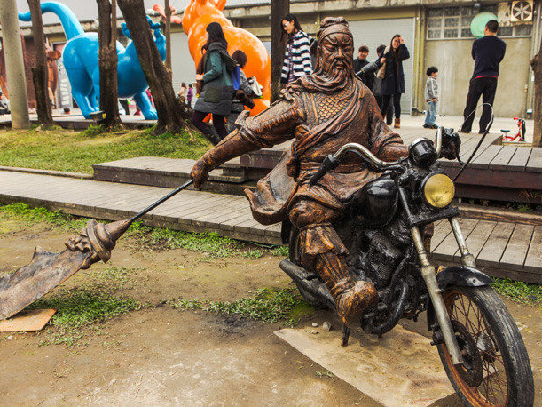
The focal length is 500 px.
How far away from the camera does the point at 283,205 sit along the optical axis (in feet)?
9.91

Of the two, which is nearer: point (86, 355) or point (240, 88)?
point (86, 355)

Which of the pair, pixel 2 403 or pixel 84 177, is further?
pixel 84 177

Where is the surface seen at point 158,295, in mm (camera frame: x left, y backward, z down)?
(885, -3897, 721)

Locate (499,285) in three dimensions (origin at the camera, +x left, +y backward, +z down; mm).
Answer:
(-1733, -3793, 621)

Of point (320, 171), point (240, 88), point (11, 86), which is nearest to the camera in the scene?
point (320, 171)

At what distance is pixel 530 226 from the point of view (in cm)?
467

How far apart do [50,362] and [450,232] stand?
347cm

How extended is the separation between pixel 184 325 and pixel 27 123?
1210 centimetres

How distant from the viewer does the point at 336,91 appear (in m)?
2.94

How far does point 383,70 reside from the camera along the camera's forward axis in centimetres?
918

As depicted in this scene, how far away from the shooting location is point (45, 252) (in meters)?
3.64

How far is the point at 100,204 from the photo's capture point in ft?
20.1

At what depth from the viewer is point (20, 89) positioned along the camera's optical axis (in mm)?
12929

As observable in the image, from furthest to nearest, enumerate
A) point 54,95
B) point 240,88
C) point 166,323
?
point 54,95
point 240,88
point 166,323

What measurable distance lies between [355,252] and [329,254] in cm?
27

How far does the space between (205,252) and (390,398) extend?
8.89 ft

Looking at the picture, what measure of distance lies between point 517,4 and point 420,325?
18.9 meters

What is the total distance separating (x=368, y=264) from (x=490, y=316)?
0.75 m

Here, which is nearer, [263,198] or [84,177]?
[263,198]

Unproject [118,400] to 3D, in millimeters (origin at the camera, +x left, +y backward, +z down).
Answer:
(775, -2517, 998)

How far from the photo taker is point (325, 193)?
108 inches

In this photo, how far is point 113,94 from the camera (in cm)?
1187
